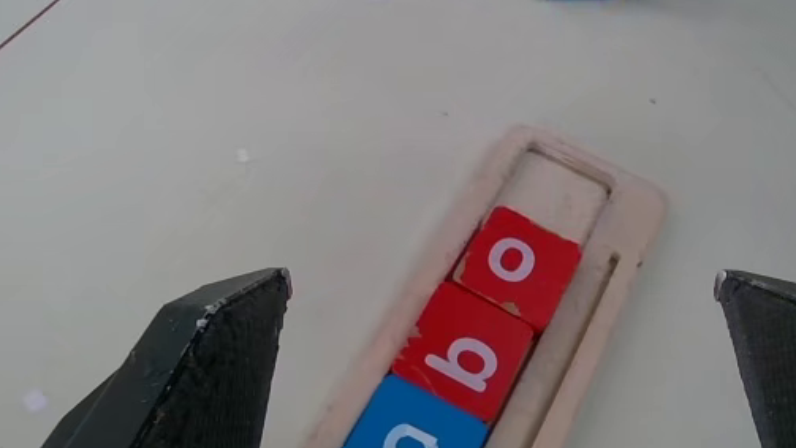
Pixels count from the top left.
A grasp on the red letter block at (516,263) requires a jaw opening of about 3.1 cm.
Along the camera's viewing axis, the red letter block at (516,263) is 18.4 cm out.
